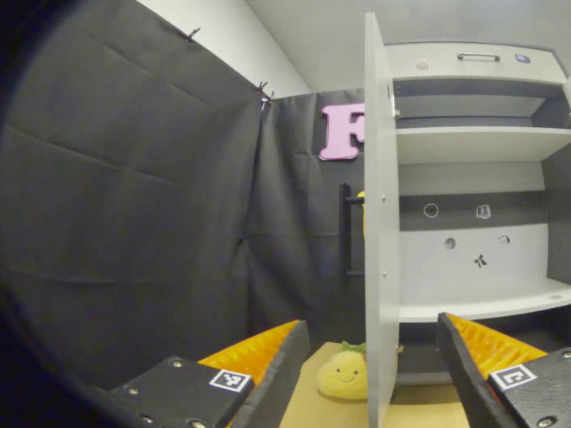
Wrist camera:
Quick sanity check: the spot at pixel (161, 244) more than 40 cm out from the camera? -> Yes.
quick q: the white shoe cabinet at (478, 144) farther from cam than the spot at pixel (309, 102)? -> No.
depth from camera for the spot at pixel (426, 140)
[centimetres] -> The camera sees the spot at pixel (426, 140) at a depth of 50.4 cm.
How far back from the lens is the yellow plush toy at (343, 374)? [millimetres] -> From the lens, the yellow plush toy at (343, 374) is about 575 mm away.
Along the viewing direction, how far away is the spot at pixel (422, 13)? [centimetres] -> In camera coordinates, the spot at pixel (422, 13) has a depth of 134.5 cm.
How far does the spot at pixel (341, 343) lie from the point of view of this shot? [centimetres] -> Along the camera's viewing axis, the spot at pixel (341, 343) is 108.6 cm out.
